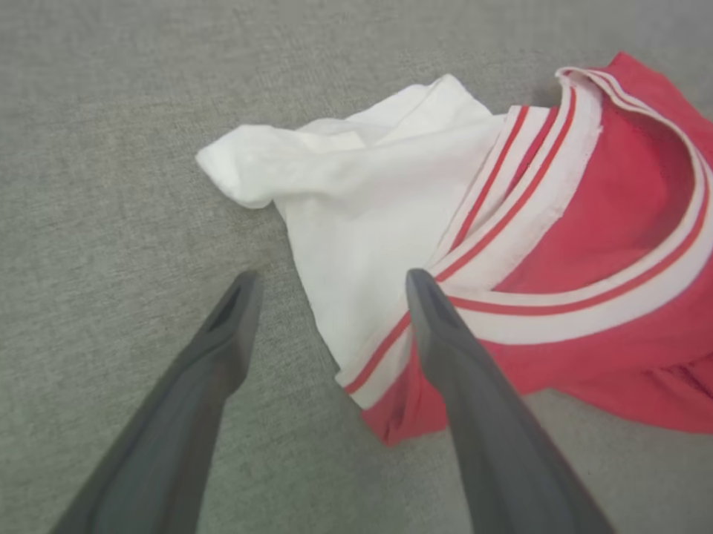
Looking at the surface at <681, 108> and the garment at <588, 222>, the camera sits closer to the garment at <588, 222>.
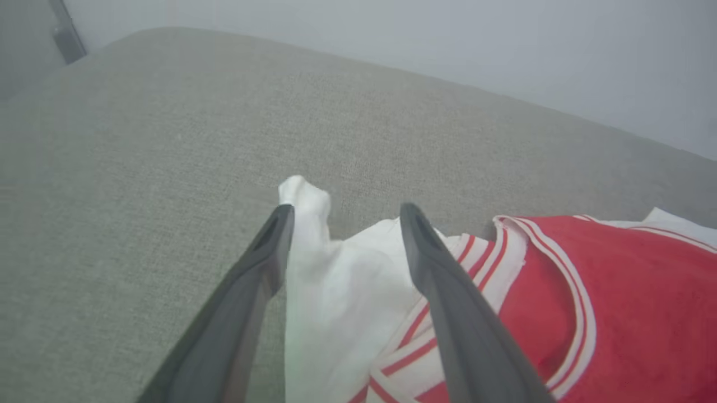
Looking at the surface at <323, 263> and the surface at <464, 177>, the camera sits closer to the surface at <323, 263>.
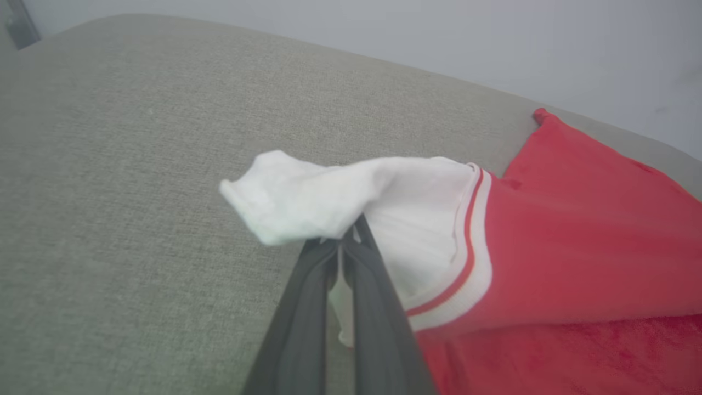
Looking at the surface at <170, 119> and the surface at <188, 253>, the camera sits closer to the surface at <188, 253>.
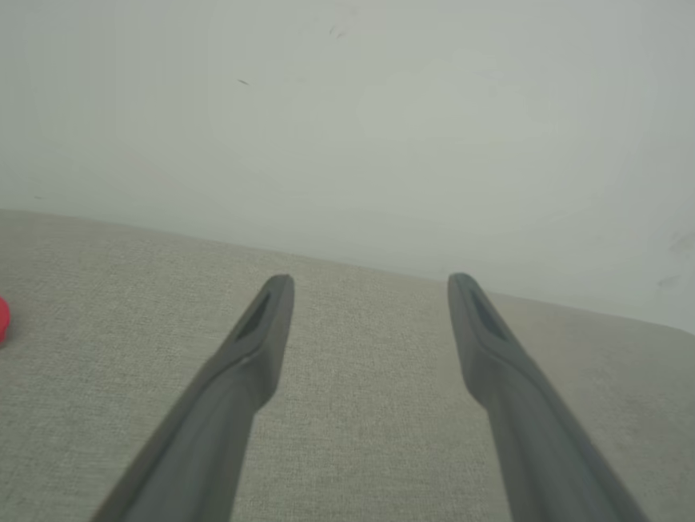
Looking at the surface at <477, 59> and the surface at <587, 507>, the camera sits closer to the surface at <587, 507>.
